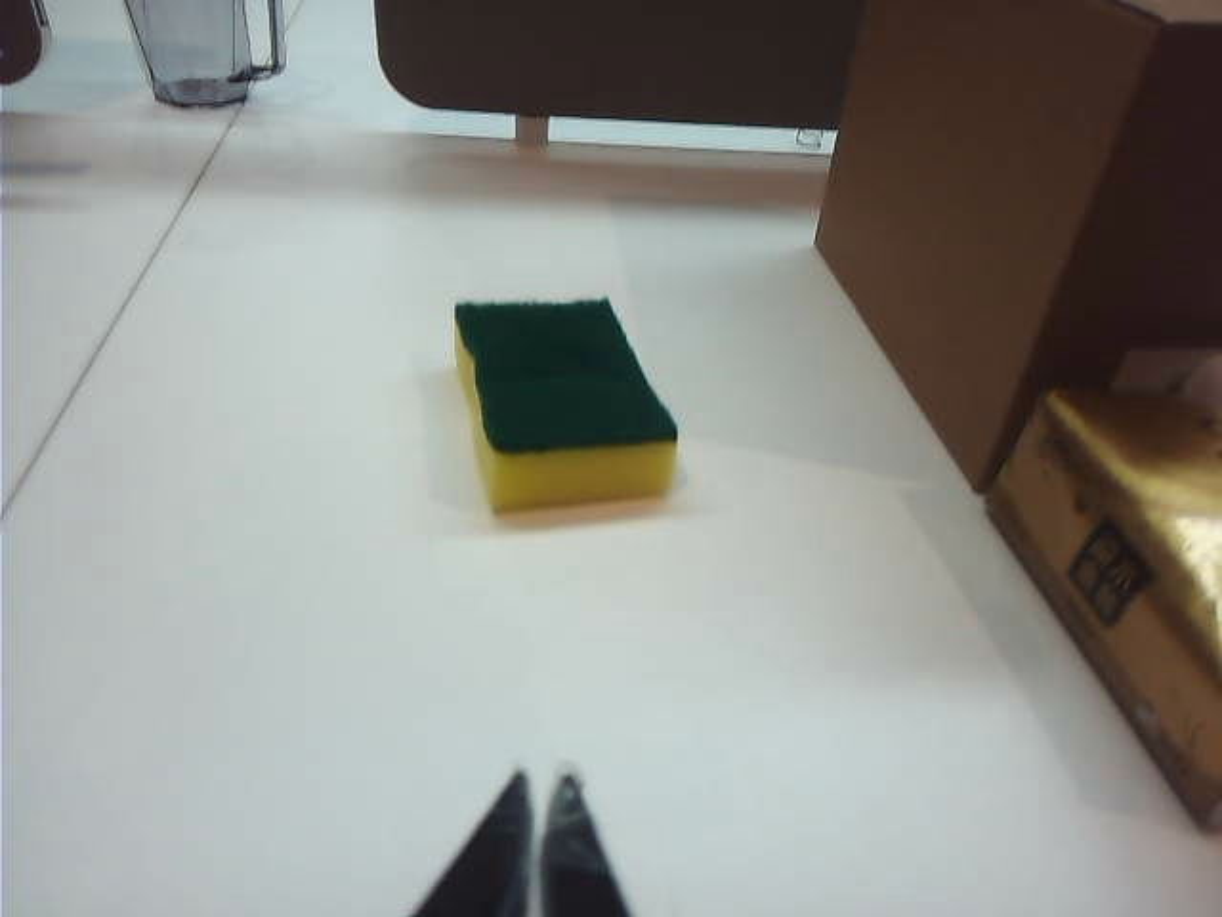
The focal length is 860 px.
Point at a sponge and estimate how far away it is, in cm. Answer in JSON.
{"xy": [575, 428], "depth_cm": 31.1}
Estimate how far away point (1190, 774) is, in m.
0.243
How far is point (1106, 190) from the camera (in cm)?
27.5
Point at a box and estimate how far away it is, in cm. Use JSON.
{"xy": [1020, 234], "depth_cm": 31.6}
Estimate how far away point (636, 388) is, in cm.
33.5
